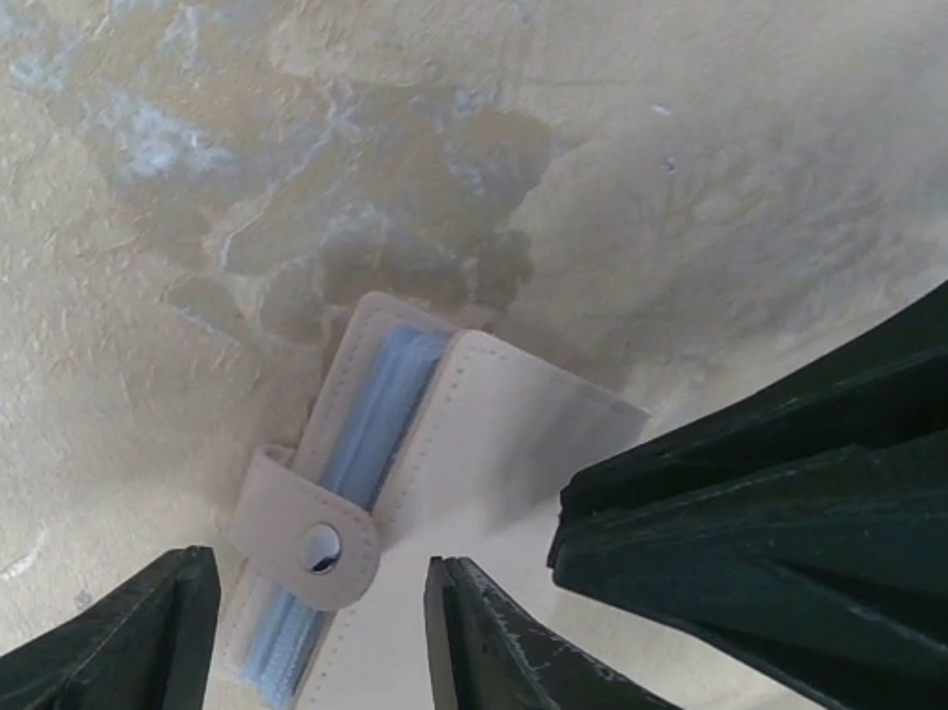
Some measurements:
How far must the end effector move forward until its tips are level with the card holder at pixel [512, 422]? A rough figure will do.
~3 cm.
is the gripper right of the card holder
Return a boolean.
False
